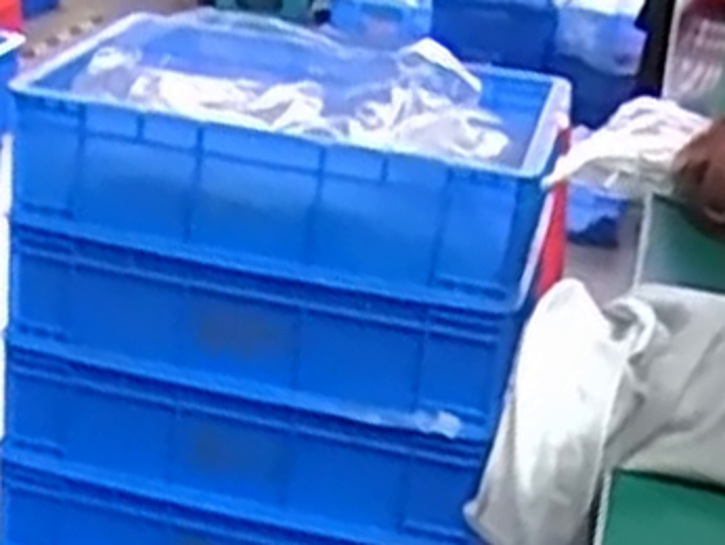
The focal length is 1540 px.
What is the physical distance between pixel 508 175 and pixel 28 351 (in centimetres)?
40.5

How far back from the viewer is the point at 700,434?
0.636 meters

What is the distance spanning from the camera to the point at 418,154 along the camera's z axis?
111.8 cm

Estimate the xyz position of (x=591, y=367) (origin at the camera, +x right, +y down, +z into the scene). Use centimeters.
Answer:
(9.5, 3.9, 64.8)

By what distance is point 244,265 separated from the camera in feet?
3.788

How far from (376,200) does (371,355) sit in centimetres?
12.1

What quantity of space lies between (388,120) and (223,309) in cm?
20.2

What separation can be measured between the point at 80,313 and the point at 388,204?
25.8 centimetres

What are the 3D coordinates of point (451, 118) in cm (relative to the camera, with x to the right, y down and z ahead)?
(6.8, -11.8, 118.1)

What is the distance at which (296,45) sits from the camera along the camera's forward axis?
4.436 feet

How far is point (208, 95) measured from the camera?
1.242 meters

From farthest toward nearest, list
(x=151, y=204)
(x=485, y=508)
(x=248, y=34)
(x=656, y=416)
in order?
(x=248, y=34), (x=151, y=204), (x=485, y=508), (x=656, y=416)

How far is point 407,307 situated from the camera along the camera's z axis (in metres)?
1.132

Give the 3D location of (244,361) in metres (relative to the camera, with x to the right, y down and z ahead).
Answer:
(-0.091, 0.068, 1.185)

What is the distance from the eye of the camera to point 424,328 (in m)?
1.138

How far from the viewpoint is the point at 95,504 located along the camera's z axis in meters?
1.242

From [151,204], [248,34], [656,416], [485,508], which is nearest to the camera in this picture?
[656,416]

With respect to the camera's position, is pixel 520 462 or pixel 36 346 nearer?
pixel 520 462

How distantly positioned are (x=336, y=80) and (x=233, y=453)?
331 mm

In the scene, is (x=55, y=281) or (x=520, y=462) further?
(x=55, y=281)

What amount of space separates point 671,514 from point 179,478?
0.657 metres

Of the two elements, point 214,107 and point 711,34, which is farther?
point 711,34

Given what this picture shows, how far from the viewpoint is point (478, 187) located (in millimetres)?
1092
